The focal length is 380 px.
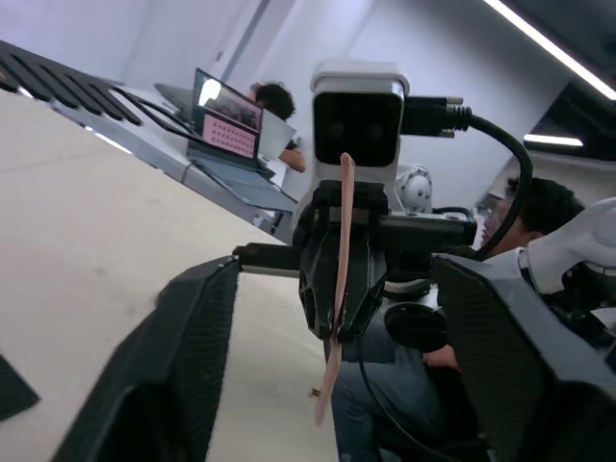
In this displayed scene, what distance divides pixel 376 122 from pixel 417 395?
862 mm

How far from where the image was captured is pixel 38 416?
19.3 centimetres

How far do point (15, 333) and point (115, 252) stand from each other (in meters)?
0.135

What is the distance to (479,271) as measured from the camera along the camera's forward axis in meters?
0.081

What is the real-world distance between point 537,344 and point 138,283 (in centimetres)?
33.3

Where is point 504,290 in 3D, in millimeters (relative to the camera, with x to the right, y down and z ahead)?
(38, 12, 72)

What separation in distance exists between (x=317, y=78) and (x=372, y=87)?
0.086ft

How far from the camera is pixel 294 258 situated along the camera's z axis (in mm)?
192

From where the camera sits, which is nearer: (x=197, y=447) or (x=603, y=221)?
(x=197, y=447)

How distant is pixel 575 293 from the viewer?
0.287m

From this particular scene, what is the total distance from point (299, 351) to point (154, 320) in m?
0.342

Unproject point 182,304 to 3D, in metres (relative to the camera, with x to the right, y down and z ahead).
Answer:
(-0.023, 0.014, 0.069)

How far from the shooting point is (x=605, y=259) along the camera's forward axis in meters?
0.265

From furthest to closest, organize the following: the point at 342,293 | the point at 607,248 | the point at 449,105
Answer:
1. the point at 607,248
2. the point at 449,105
3. the point at 342,293

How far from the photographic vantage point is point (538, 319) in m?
0.065

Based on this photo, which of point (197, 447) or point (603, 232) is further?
point (603, 232)

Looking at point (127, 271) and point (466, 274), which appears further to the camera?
point (127, 271)

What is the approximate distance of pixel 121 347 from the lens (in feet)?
0.202

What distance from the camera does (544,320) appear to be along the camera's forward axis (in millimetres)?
65

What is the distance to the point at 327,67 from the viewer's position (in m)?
0.169

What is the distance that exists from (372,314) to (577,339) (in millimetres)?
67

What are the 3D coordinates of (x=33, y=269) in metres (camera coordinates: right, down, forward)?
(-0.202, 0.029, 0.278)

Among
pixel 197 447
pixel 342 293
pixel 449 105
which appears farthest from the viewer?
pixel 449 105
